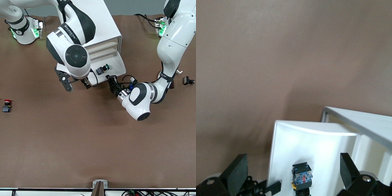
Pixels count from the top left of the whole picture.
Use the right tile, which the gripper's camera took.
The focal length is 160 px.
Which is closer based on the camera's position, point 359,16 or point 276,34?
point 276,34

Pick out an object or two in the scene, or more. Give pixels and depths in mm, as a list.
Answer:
- drawer (307, 143): 328 mm

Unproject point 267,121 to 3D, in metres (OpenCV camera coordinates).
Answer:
(-0.063, 0.057, 0.385)

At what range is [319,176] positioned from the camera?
353 millimetres

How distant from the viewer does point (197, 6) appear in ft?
1.016

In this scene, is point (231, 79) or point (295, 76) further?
point (295, 76)

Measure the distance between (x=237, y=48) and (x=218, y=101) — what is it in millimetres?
121

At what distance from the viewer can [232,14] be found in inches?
12.78

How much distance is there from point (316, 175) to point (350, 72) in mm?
268

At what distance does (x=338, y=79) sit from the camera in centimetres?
40.5

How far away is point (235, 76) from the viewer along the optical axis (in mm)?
349

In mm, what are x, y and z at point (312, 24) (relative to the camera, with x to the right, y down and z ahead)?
(42, -170, 363)

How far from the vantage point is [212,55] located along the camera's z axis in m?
0.331

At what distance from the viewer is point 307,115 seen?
15.94 inches

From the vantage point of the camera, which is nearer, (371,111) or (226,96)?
(226,96)

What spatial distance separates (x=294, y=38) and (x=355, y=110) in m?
0.253

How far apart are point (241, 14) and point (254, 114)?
213 mm

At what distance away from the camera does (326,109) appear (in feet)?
1.287
